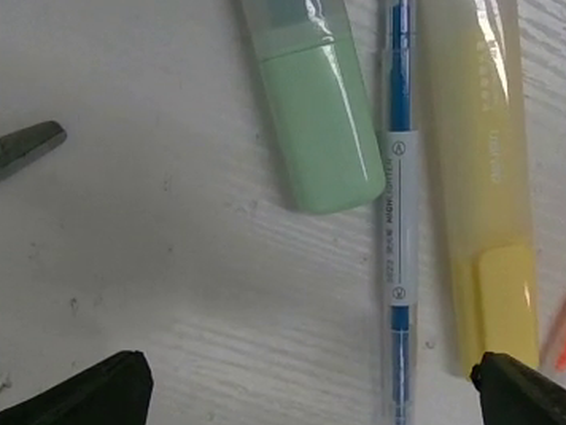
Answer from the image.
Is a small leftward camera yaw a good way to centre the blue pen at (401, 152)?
No.
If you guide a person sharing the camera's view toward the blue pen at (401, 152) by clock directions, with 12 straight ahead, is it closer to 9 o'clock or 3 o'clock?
3 o'clock.
